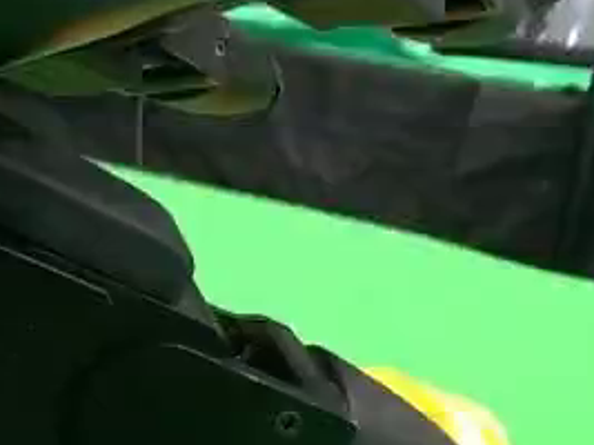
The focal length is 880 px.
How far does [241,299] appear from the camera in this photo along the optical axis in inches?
15.71

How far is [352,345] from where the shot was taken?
1.175 ft

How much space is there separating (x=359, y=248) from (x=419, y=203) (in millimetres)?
477

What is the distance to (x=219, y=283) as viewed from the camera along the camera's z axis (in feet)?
1.375

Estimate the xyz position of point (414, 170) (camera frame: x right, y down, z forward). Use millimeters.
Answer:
(134, -60, 990)

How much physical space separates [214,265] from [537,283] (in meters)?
0.185

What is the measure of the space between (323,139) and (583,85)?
0.299 meters

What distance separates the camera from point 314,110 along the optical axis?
1.025 m

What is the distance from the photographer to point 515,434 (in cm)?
29.5

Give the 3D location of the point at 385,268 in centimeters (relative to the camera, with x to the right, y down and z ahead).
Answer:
(5.0, 2.5, 48.9)

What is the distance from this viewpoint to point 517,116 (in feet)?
3.062

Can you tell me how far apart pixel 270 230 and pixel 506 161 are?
1.576 ft

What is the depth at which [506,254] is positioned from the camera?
966 mm

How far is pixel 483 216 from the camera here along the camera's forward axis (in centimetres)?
96.7

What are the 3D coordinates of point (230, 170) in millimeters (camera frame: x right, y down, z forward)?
(-80, -65, 1083)

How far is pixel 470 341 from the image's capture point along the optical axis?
0.385m
